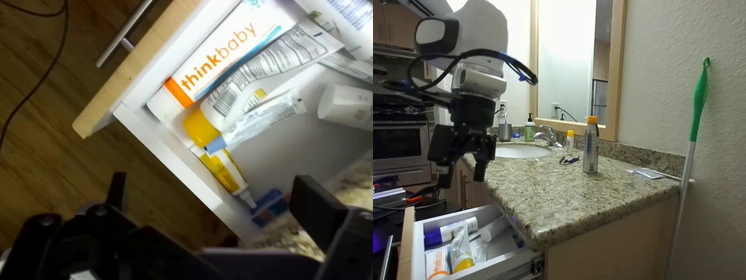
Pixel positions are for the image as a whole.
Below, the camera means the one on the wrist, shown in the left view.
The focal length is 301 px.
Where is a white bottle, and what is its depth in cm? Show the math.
Position in the image: (365, 109)
Edges: (364, 130), (372, 91)
Size in pixels = sqrt((372 - 364)^2 + (130 - 91)^2) = 40 px
Real size: about 3.7 cm
Depth = focal length * real size / size in pixels = 301 * 3.7 / 40 = 27.8 cm
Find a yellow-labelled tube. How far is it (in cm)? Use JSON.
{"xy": [224, 171], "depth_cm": 34.3}
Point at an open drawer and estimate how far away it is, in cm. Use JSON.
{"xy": [190, 186], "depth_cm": 30.6}
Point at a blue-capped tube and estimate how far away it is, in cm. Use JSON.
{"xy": [263, 118], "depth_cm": 32.8}
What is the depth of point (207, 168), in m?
0.348
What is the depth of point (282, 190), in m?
0.343
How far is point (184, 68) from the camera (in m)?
0.313
